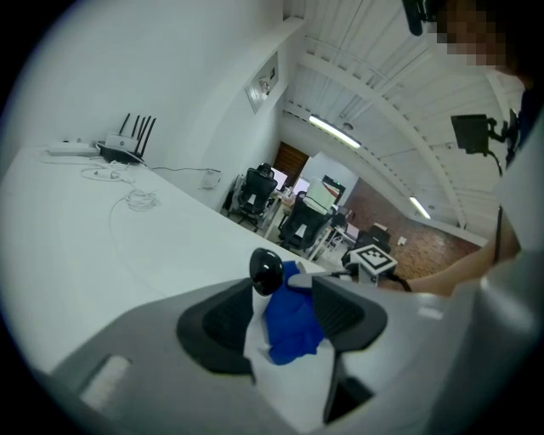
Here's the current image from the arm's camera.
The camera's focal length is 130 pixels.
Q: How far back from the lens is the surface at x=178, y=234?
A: ~24.7 cm
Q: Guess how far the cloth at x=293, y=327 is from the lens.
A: ~14.6 cm
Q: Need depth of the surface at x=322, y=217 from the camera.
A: ~142.7 cm
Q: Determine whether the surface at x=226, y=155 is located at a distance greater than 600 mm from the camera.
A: yes
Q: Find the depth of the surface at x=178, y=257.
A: ~19.8 cm
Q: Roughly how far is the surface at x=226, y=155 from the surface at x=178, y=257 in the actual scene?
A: ~134.1 cm
